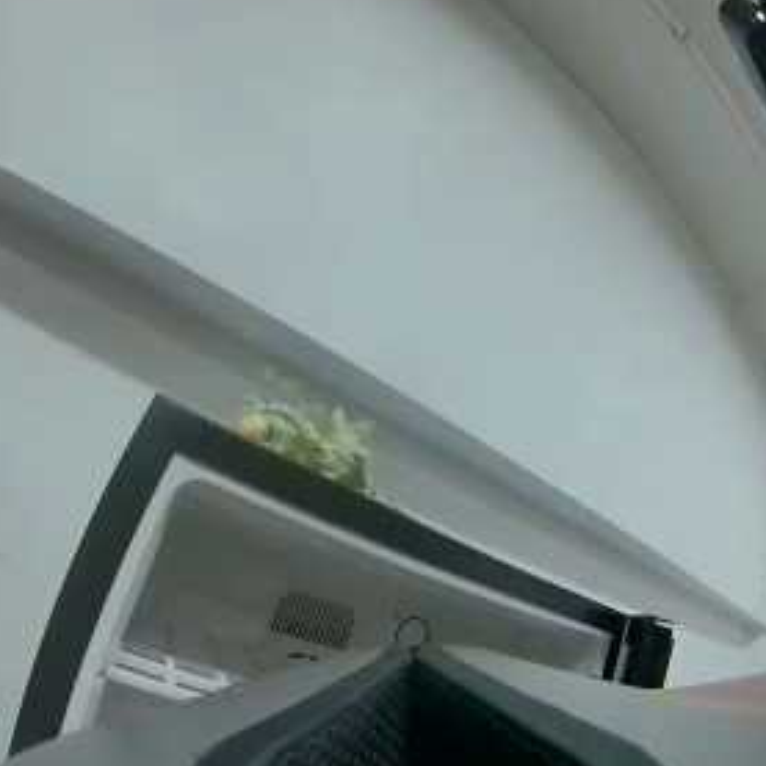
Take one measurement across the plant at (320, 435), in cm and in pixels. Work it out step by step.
Actual size ≈ 13.5 cm
Edges: (252, 401), (368, 459)
Size in the image = sqrt((368 - 252)^2 + (459 - 401)^2) = 130 px
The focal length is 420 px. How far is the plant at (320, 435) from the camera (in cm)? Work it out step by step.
Depth = focal length * actual size / size in the image = 420 * 13.5 / 130 = 43.6 cm
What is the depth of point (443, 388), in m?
0.748
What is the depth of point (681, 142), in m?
1.300
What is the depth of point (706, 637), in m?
1.485
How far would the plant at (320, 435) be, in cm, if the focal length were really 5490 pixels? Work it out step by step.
Depth = focal length * actual size / size in the image = 5490 * 13.5 / 130 = 570.1 cm
